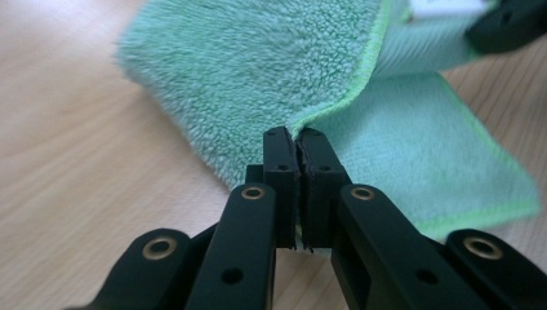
1. Compute the norm of the vector from the spot at (437, 85) to the spot at (379, 60).
[1] 4 centimeters
[2] 8 centimeters
1
2. how far away is the spot at (385, 258) from the camera in this shot
[1] 36 centimeters
[2] 5 centimeters
[3] 10 centimeters
[4] 19 centimeters
2
3. depth of the spot at (158, 97)
[1] 3 centimeters
[2] 7 centimeters
[3] 5 centimeters
[4] 12 centimeters
4
4. From this vantage point, how far off is the spot at (443, 208)?
[1] 5 centimeters
[2] 11 centimeters
2
